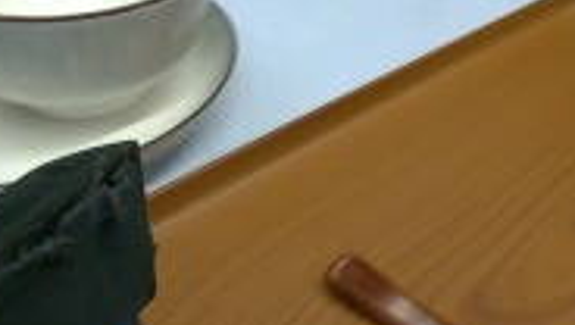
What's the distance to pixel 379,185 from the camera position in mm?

The range from the camera to pixel 379,185 is 289 millimetres.

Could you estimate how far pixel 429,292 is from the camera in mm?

The z-distance from the camera to pixel 429,292 is 244 millimetres.

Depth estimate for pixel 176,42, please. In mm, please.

Pixel 176,42 lies at roughly 290 millimetres from the camera.

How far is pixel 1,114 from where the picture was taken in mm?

The distance between the lens and pixel 1,114 is 318 millimetres.

